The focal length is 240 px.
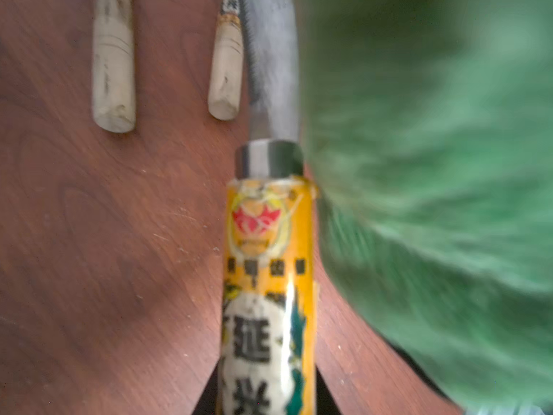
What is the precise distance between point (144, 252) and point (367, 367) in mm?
197

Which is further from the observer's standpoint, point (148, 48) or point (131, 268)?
point (148, 48)

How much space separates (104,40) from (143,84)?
31 millimetres

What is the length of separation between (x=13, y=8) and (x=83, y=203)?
0.425 feet

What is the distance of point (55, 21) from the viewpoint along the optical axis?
0.162 metres

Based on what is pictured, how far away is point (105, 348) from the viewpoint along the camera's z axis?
5.51 inches

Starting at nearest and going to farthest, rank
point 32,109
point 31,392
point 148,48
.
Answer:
point 31,392
point 32,109
point 148,48

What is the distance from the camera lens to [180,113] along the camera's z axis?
18.3 centimetres

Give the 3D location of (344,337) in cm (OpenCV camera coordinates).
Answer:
(5.6, 10.1, 20.1)

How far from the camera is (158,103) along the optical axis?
0.178 m

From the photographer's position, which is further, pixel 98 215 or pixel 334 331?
pixel 334 331

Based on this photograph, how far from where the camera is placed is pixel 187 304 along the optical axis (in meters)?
0.161

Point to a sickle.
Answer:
(268, 290)

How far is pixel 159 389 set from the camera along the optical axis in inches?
5.78

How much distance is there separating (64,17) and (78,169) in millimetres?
102

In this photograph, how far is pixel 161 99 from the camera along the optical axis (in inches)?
7.05

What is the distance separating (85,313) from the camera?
0.139m

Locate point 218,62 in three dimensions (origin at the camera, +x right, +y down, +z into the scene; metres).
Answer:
(-0.044, -0.100, 0.181)
